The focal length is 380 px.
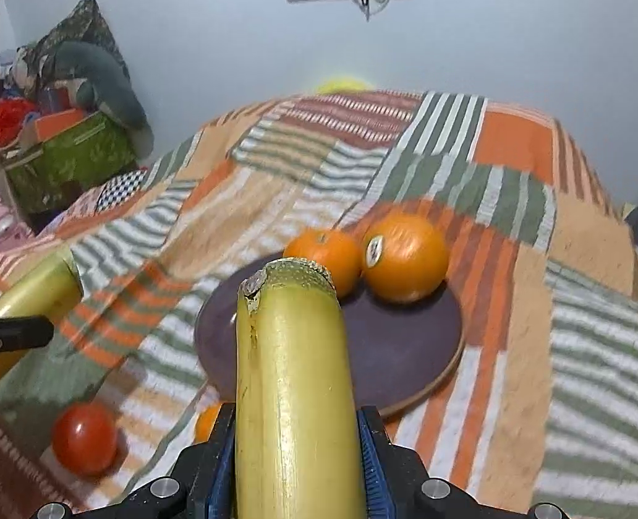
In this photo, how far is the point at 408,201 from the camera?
387 millimetres

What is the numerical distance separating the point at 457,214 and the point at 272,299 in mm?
311

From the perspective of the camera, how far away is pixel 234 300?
0.299 meters

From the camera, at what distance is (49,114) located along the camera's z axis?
1160mm

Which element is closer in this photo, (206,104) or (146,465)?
(146,465)

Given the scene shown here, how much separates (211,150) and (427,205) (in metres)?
0.344

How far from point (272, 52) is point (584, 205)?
1.164 meters

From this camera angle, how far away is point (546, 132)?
50.3 cm

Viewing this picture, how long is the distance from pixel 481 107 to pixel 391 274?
1.519 feet

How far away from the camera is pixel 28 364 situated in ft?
0.837

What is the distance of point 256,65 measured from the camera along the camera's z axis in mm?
1259

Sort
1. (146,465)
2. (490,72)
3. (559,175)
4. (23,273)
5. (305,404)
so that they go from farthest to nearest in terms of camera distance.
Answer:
1. (490,72)
2. (559,175)
3. (23,273)
4. (146,465)
5. (305,404)

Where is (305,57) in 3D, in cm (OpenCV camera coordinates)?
(-3.5, -70.8, 120.4)

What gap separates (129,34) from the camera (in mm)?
1251

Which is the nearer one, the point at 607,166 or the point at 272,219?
the point at 272,219

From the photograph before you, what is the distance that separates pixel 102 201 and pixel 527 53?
1.329m

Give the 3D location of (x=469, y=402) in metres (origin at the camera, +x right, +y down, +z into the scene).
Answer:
(0.090, 0.081, 0.202)

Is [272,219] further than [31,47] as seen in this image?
No

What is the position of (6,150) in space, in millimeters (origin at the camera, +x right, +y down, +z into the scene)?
(-1293, -537, 1179)

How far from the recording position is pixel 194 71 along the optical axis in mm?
1321

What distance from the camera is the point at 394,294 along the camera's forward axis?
10.75 inches

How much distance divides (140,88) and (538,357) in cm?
169.3

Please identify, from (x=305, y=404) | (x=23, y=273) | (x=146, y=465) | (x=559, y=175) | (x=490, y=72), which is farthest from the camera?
(x=490, y=72)
